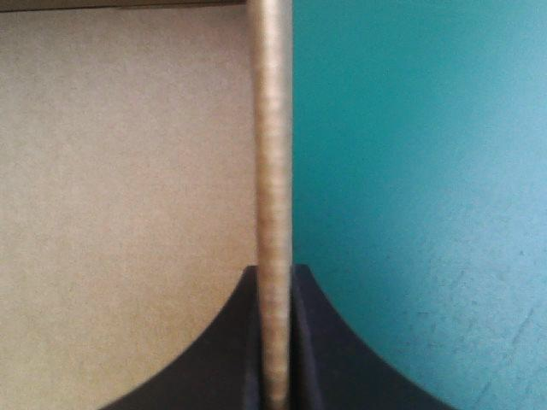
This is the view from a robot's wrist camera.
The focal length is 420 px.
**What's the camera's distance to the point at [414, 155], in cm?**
35.2 cm

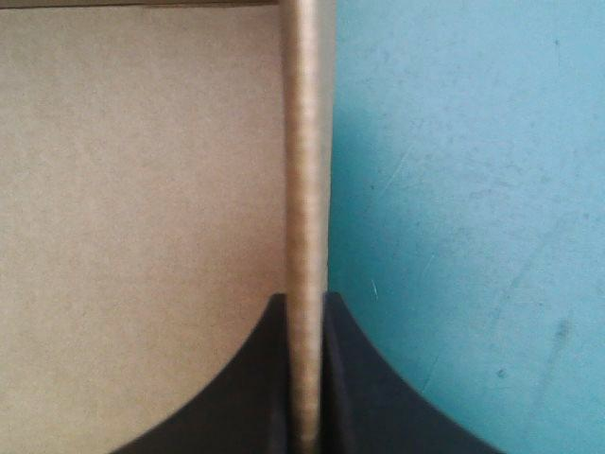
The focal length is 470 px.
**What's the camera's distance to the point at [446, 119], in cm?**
24.9 cm

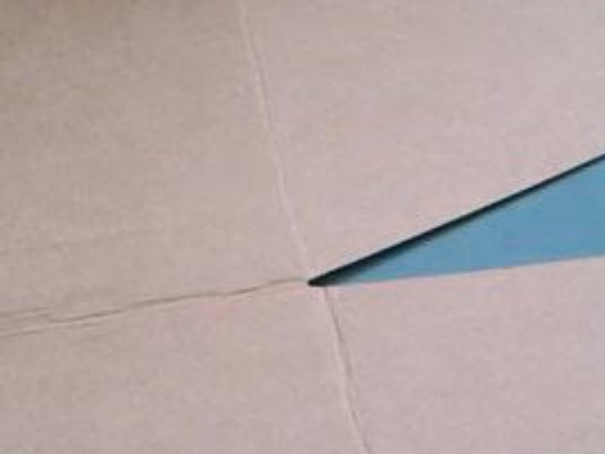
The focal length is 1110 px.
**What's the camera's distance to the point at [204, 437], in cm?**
23.2 cm

